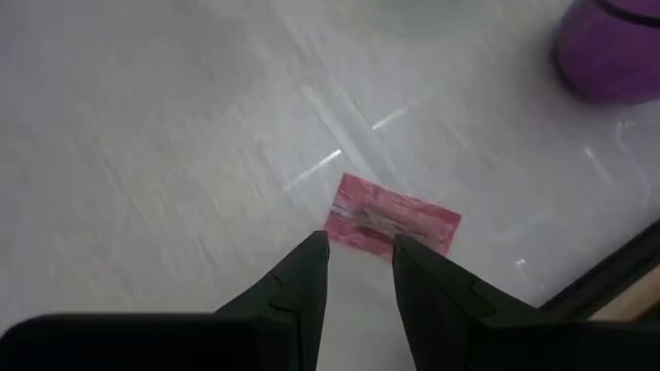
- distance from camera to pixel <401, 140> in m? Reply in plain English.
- The z-distance from the camera to pixel <401, 140> is 0.310 m.
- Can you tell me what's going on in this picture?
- Two black gripper fingers point toward a small flat pinkish-red packet on a shiny pale surface, with part of a purple object in the upper right corner.
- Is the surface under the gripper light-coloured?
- Yes, the surface is a pale greyish white.
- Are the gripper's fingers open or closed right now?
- They are open.
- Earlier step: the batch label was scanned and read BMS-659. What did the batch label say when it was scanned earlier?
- BMS-659
